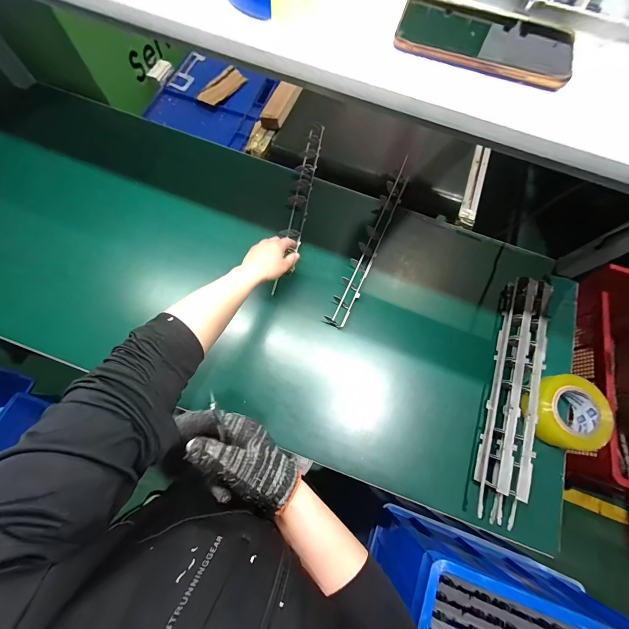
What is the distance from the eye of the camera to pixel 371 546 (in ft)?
2.238

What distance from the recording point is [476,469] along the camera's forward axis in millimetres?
504

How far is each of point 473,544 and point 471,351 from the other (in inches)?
19.14

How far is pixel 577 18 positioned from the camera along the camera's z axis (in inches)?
10.28

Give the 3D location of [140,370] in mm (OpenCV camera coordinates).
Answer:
(-185, 60, 299)

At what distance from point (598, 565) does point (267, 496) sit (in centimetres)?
184.7

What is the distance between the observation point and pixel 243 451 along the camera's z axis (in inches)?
10.85

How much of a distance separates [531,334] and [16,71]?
129.1 centimetres

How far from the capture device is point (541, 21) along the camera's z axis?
0.271 metres

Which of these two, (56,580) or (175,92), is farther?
(175,92)

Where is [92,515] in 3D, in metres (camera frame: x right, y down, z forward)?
(-0.161, 0.146, 0.204)

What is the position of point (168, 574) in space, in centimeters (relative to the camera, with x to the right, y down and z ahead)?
(-9.9, 17.6, 19.0)

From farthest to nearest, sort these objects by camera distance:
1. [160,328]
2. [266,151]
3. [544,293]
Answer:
[266,151] > [544,293] > [160,328]

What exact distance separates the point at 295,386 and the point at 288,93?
2.442ft

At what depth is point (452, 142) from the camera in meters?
0.769

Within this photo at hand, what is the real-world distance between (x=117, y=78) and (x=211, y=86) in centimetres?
25.1

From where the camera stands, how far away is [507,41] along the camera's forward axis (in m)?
0.329

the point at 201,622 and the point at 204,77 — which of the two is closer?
the point at 201,622

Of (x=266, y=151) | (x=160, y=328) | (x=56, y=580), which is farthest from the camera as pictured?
(x=266, y=151)

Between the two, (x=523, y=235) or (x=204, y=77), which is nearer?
(x=204, y=77)

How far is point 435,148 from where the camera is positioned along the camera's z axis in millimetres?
751

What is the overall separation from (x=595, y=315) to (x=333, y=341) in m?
1.139

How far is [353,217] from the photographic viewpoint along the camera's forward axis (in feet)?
2.370
